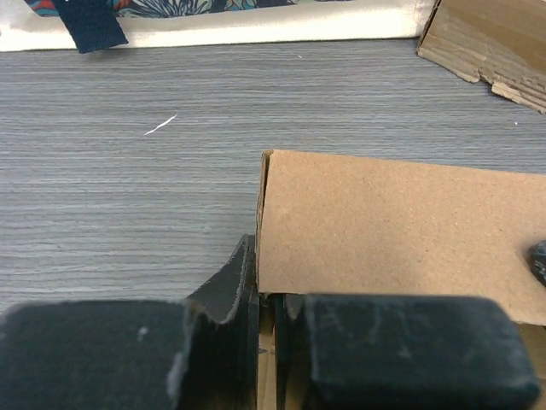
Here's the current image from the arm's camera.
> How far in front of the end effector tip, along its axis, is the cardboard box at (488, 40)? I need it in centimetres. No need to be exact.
13 cm.
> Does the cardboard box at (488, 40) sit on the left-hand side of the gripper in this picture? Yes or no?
No.
